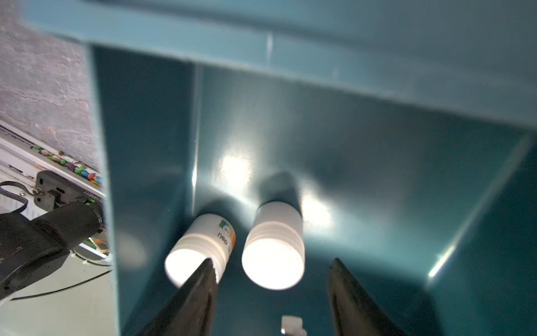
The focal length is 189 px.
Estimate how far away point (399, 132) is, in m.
0.104
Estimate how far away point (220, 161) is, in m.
0.121
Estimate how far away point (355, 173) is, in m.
0.114
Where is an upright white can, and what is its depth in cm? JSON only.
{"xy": [273, 247], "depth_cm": 10.2}
